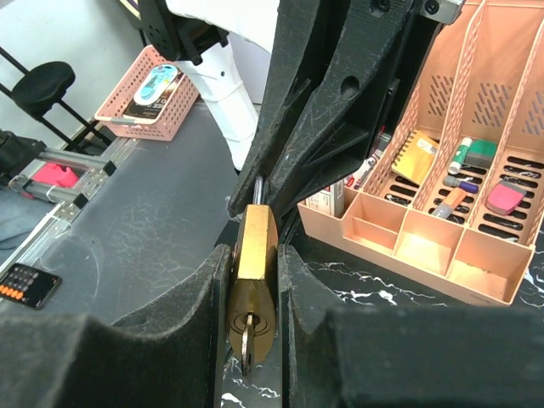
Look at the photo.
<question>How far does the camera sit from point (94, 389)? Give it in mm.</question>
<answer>Around 42 millimetres.</answer>
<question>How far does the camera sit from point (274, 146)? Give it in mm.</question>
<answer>Around 175 millimetres.</answer>
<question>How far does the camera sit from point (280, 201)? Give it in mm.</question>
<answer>Around 182 millimetres.</answer>
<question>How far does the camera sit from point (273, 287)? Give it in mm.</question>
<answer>Around 123 millimetres.</answer>
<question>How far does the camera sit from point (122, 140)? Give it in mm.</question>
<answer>Around 988 millimetres.</answer>
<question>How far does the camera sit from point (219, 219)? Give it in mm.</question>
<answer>Around 732 millimetres.</answer>
